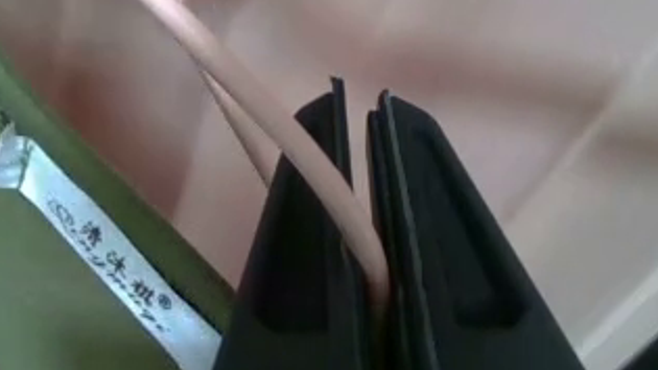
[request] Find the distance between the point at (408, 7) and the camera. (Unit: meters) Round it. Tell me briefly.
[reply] The camera sees the point at (408, 7) at a depth of 0.41 meters.
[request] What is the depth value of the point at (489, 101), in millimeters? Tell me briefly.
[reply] The distance from the camera to the point at (489, 101) is 473 millimeters.
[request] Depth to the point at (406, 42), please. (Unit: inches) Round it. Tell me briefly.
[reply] Seen from the camera, the point at (406, 42) lies at a depth of 17 inches.
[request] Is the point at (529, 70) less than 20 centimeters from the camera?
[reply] No
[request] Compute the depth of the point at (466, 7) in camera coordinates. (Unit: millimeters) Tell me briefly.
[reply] The estimated depth of the point at (466, 7) from the camera is 414 millimeters.
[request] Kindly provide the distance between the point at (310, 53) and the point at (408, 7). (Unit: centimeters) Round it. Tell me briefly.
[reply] Measured in 3D, the distance from the point at (310, 53) to the point at (408, 7) is 7 centimeters.
